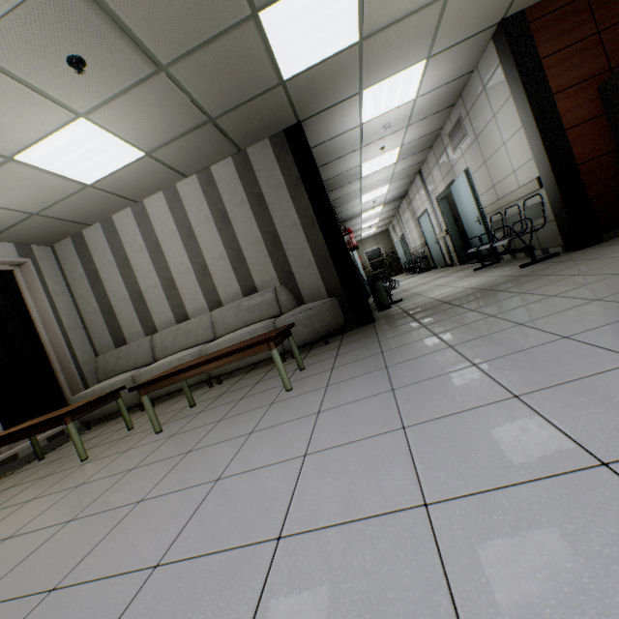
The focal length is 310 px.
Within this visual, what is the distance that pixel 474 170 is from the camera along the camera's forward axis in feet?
21.2

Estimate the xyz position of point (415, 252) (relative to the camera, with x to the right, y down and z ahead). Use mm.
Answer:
(5325, -2845, 15562)

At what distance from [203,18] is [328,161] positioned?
4174 mm

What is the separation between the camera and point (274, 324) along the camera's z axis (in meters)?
4.29

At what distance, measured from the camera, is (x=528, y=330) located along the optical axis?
2.06 meters

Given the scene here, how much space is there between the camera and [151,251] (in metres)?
5.38

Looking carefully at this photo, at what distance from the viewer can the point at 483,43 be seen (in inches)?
178

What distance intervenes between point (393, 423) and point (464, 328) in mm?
1523

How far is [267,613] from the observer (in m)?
0.80

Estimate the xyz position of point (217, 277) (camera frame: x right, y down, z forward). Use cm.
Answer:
(-156, -55, 523)

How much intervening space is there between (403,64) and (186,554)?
5.64 meters

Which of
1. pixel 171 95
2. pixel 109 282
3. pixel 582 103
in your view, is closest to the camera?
pixel 171 95

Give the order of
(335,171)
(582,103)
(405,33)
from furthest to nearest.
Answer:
(335,171) > (582,103) > (405,33)

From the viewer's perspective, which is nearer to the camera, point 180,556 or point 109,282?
point 180,556

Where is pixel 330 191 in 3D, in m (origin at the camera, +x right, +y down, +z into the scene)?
(0.58, -3.30, 8.70)

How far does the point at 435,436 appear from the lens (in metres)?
1.28

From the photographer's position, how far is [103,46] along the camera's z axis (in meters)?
2.59

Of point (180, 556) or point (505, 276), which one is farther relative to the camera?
point (505, 276)

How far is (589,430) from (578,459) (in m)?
0.16

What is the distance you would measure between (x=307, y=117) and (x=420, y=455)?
496 cm

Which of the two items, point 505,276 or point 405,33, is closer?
point 405,33

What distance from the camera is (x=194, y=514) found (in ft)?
4.55

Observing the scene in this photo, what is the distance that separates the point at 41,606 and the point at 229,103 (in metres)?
4.49
